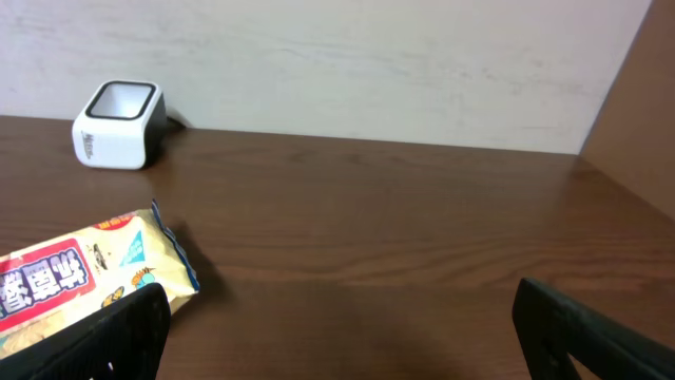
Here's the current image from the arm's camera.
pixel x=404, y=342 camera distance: 277 mm
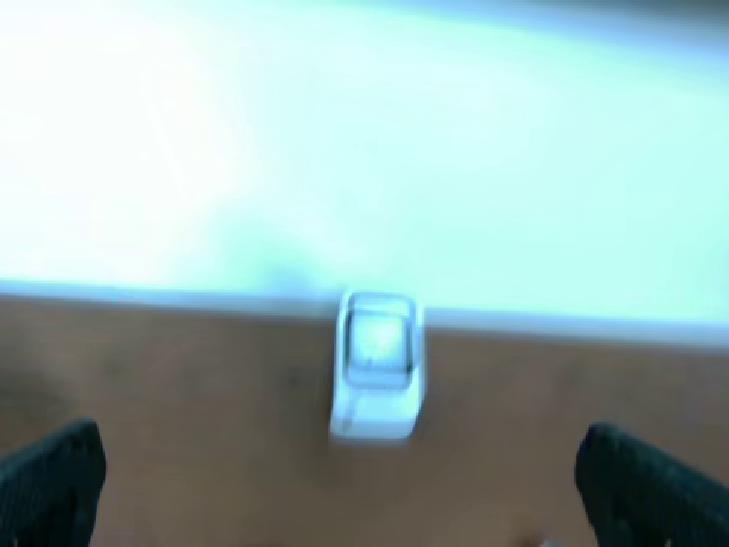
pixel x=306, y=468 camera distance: 521 mm
